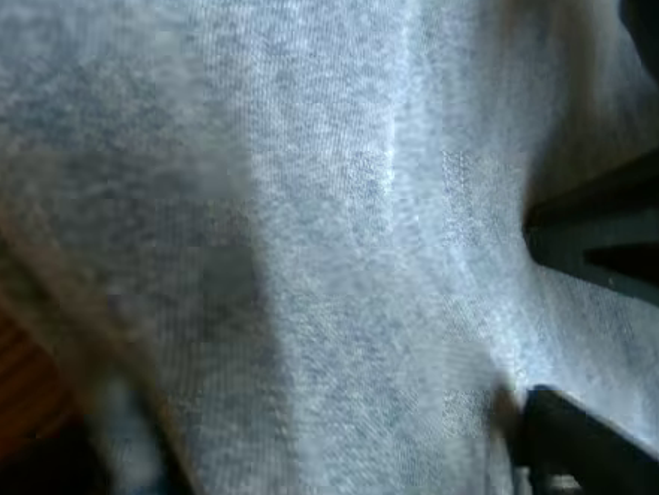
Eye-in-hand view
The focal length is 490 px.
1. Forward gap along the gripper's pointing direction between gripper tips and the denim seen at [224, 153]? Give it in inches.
0.2
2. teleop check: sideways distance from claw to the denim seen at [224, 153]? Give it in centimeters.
left: 1.9
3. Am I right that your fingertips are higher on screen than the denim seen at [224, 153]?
no
